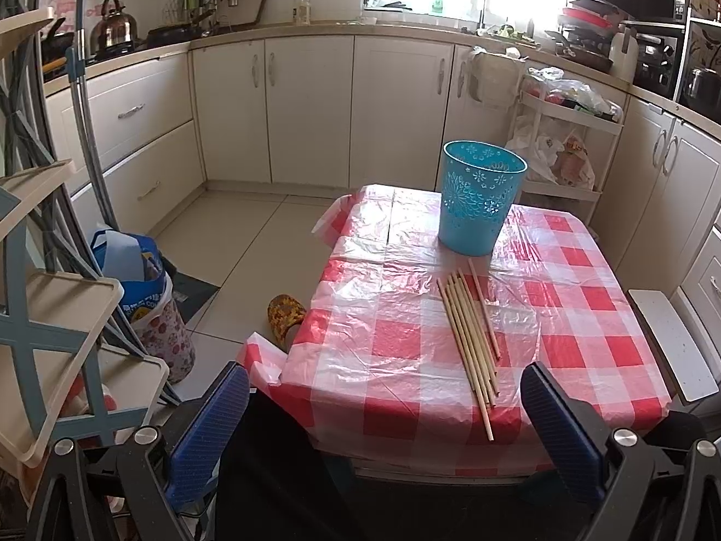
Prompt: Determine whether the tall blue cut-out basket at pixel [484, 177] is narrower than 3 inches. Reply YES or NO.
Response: NO

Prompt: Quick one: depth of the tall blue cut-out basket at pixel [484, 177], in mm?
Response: Approx. 442 millimetres

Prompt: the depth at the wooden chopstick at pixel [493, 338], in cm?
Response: Approx. 39.9 centimetres

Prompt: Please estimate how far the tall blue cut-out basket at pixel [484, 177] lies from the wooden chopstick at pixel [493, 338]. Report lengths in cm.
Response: Approx. 21.8 centimetres

